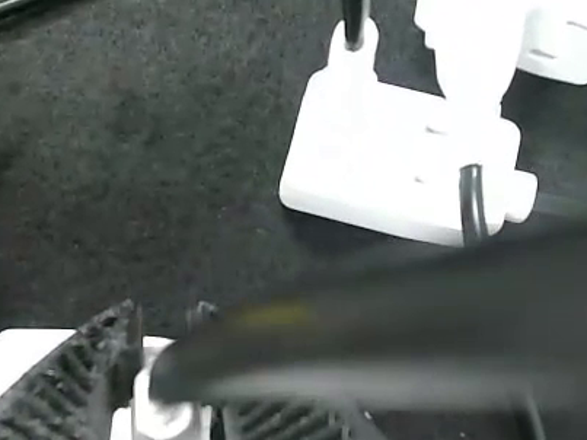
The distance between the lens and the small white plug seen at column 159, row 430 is 0.111 meters.
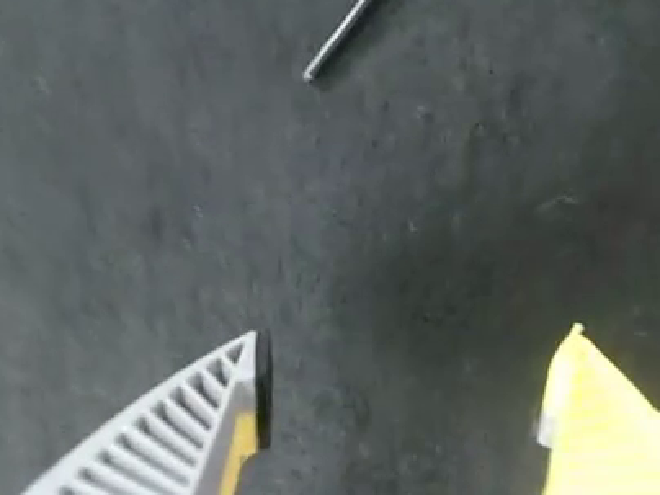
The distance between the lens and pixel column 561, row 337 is 0.157 meters.
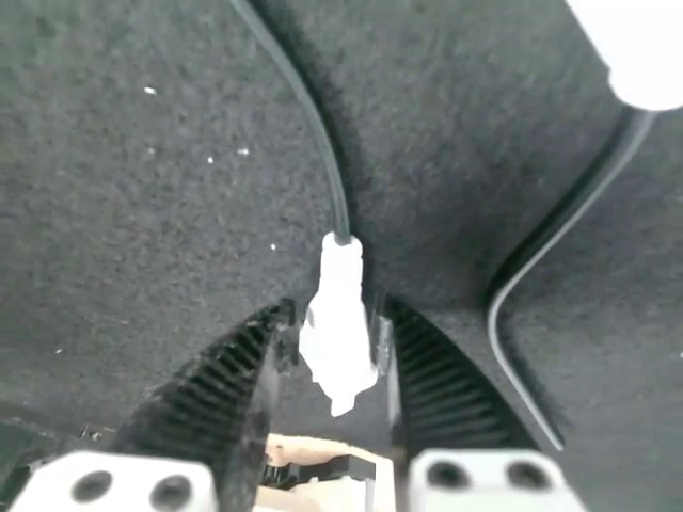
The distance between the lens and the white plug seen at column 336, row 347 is 0.117 meters.
